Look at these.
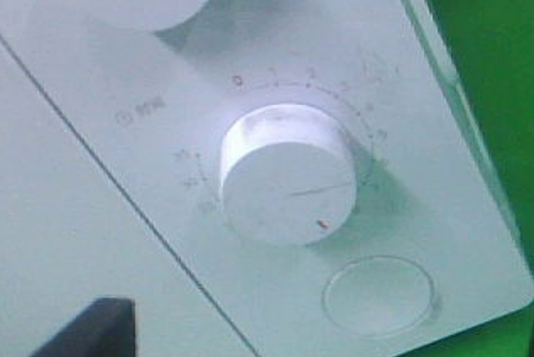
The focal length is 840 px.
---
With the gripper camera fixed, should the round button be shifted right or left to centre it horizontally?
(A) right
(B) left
B
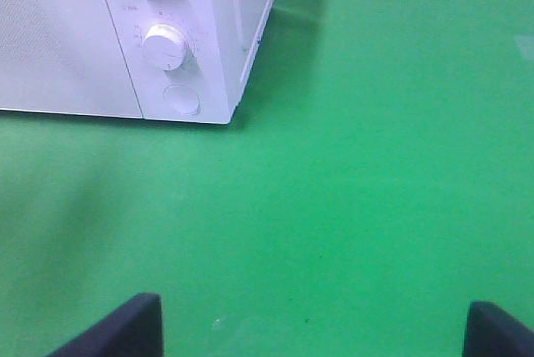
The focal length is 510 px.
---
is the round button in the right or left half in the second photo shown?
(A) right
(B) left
B
